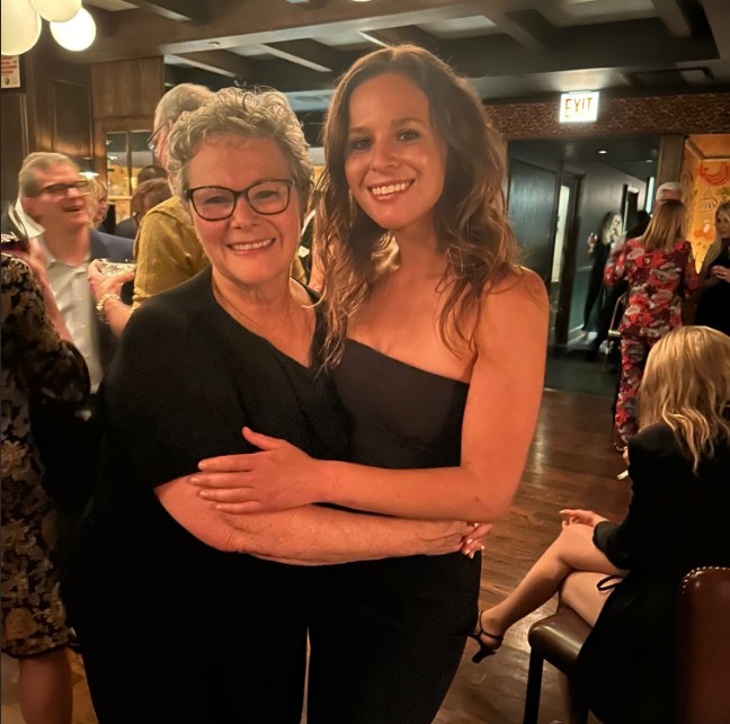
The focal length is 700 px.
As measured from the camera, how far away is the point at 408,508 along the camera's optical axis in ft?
3.33

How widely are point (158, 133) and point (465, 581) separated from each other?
93 cm

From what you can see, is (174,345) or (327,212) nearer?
(174,345)

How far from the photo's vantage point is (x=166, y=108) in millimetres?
1149

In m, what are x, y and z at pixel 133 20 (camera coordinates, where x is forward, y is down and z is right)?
(4.59, -2.24, -1.52)

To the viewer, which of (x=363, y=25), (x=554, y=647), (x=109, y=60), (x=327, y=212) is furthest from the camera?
(x=109, y=60)

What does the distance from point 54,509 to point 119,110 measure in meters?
4.78

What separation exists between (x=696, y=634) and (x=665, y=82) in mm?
5308

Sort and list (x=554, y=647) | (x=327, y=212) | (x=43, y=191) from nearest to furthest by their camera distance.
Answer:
(x=43, y=191) → (x=327, y=212) → (x=554, y=647)

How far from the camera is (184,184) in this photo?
978 millimetres

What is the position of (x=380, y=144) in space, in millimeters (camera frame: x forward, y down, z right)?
(1036, -322, 22)

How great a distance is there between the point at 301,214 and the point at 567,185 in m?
7.05

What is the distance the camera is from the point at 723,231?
4391 millimetres

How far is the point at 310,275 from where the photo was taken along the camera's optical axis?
4.83ft

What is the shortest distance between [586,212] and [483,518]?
24.9 ft

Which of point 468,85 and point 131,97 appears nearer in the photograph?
point 468,85

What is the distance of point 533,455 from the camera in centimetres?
423

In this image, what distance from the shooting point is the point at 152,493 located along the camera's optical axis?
994mm

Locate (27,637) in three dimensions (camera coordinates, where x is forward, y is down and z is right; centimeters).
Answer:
(131, 51, -63)

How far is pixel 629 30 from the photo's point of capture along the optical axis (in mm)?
4633

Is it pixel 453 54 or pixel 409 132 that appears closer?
pixel 409 132

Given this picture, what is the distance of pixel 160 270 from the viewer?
4.11ft

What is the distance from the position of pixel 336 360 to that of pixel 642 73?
5058 mm
